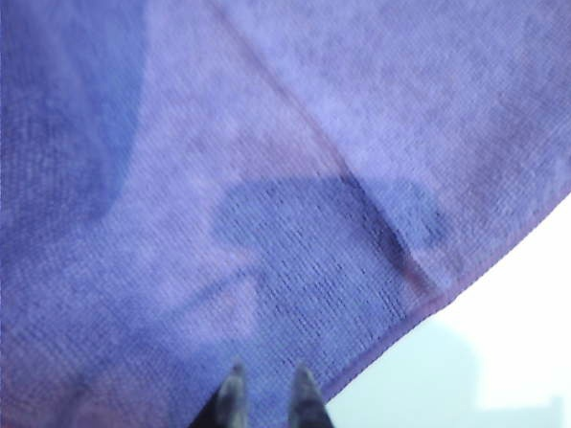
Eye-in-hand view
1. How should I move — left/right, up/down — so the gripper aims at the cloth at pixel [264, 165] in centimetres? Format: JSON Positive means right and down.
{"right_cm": -1.1, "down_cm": -0.4}
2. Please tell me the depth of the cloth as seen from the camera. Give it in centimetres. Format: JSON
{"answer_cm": 17.0}
